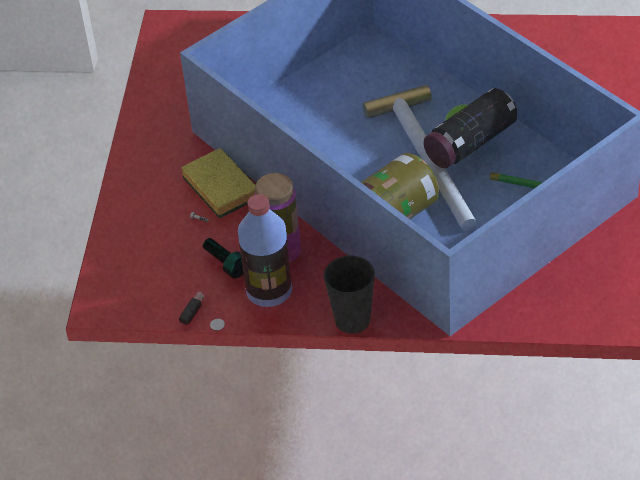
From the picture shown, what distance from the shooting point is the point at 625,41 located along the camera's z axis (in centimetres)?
292.3

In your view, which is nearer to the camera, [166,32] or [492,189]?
[492,189]

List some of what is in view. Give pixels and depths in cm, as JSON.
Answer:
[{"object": "plug", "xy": [191, 308], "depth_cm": 256.1}, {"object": "hammer", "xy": [417, 140], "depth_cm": 275.4}]

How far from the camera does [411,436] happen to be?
10.888ft

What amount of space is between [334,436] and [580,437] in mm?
465

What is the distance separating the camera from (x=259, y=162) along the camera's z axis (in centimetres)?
270.0

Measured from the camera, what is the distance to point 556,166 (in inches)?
107.43

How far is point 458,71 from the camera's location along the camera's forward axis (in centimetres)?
286.6

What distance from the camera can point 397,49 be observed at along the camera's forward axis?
2.940m

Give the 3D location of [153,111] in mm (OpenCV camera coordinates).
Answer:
(-274, -212, 2877)

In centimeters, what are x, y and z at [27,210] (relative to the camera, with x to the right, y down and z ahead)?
(-63.5, -6.4, 379.3)

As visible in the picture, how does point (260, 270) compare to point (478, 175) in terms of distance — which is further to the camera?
point (478, 175)

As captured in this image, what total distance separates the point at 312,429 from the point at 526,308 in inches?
35.58

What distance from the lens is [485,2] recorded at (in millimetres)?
4177

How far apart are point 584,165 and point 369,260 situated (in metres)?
0.344

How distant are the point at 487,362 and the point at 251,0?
125.2cm

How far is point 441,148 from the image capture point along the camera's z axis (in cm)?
264.1

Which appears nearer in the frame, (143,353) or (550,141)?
(550,141)
